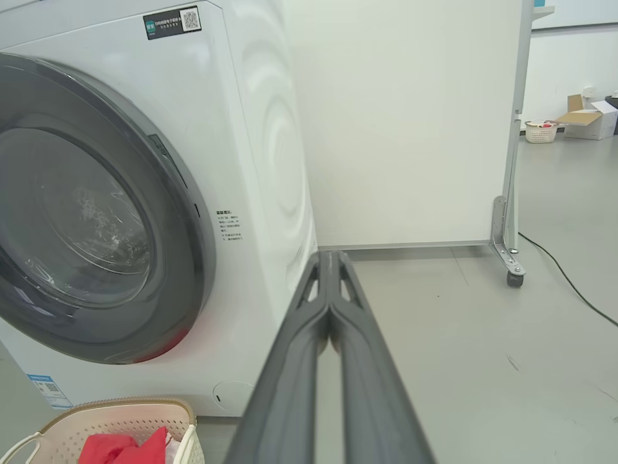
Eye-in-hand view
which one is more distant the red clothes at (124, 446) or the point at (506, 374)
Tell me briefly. It would be the point at (506, 374).
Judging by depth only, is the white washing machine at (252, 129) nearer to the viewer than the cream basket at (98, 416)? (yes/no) Yes.
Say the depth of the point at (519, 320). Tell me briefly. Its depth is about 761 mm.
